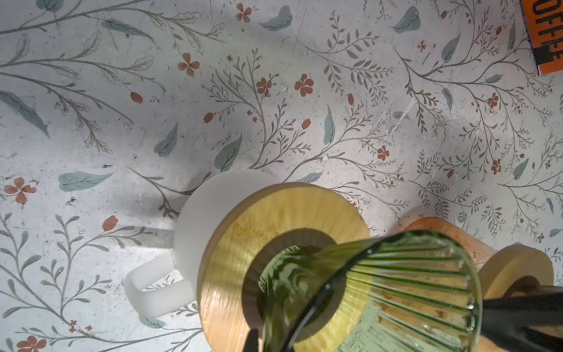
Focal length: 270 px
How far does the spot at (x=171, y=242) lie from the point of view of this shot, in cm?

20.2 centimetres

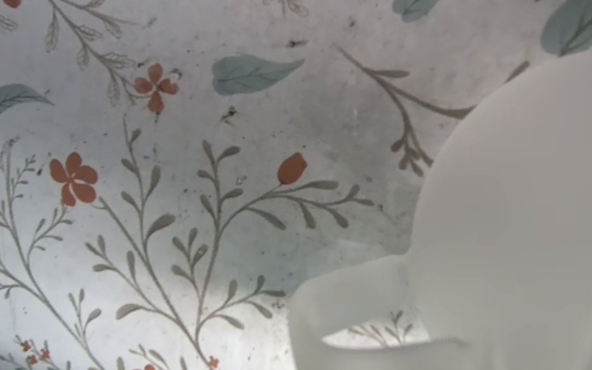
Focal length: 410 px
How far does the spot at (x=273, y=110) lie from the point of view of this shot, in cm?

13.8 centimetres

